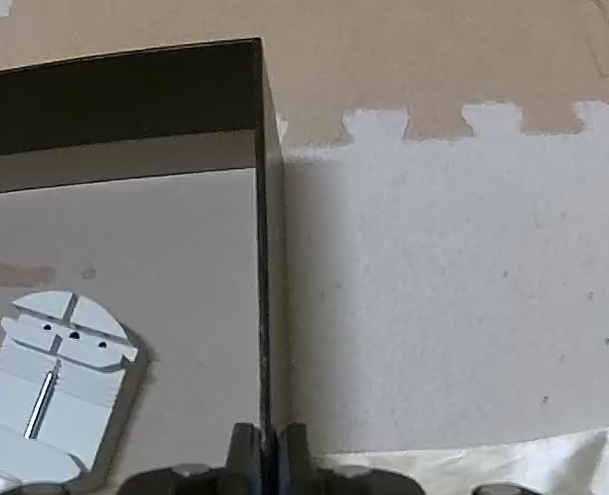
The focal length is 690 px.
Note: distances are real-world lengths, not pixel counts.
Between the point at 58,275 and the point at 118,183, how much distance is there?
0.04m

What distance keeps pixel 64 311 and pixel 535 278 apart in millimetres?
160

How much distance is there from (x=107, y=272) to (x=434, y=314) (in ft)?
0.38

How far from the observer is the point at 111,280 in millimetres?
240

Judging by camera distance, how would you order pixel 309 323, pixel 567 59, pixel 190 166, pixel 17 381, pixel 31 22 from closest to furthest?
1. pixel 17 381
2. pixel 309 323
3. pixel 190 166
4. pixel 567 59
5. pixel 31 22

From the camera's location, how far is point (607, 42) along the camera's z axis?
0.917 ft

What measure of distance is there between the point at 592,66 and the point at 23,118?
0.755 feet

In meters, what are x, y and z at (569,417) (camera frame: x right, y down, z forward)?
(0.088, 0.055, 0.210)

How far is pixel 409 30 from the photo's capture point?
28.7cm

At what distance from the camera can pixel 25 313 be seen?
0.22m

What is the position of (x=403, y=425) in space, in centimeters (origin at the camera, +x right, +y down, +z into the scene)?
(3.2, 5.7, 21.4)

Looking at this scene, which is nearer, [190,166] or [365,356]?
[365,356]

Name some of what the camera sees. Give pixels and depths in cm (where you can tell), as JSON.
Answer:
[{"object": "clear plastic sheet", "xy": [519, 461]}, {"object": "box", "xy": [20, 110], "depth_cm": 21.7}]

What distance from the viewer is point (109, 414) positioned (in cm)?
20.3

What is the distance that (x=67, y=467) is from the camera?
0.636ft

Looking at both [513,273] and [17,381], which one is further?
[513,273]

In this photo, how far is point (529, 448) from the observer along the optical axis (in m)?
0.21

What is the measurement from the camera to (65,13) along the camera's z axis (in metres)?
0.31
